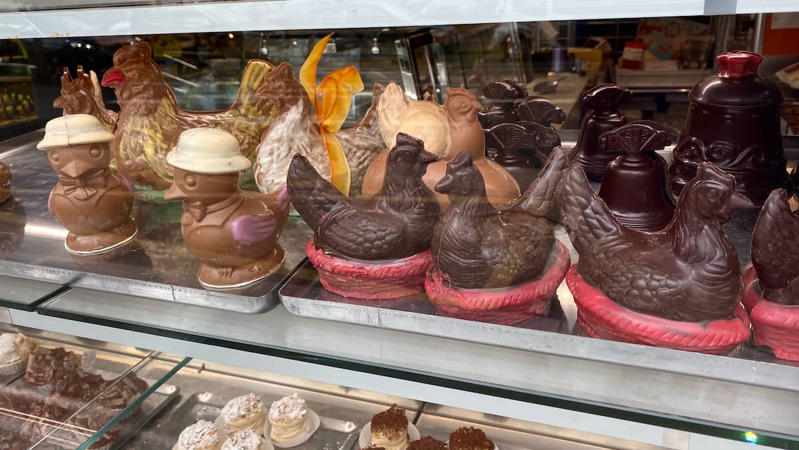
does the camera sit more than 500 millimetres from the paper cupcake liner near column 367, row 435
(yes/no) Yes.
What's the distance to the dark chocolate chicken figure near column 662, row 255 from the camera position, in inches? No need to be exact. Approx. 26 inches.
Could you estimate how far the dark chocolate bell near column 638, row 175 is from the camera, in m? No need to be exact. Approx. 0.80 metres.
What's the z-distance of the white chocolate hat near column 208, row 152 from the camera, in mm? Approx. 768 millimetres.
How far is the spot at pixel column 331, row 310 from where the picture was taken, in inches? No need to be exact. Approx. 30 inches.
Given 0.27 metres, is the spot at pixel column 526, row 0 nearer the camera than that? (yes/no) No.
